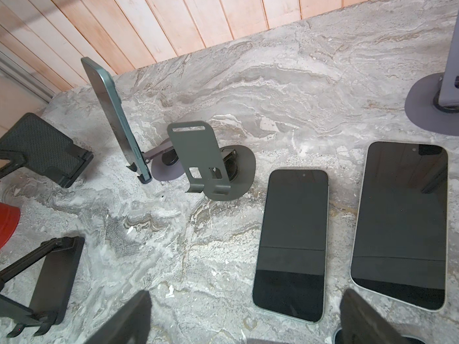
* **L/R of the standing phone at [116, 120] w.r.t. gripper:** Left
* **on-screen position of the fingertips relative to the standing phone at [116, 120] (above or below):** Below
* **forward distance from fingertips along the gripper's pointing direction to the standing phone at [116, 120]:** 8.1 in
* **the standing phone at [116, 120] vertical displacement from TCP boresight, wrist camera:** 1.0 in up
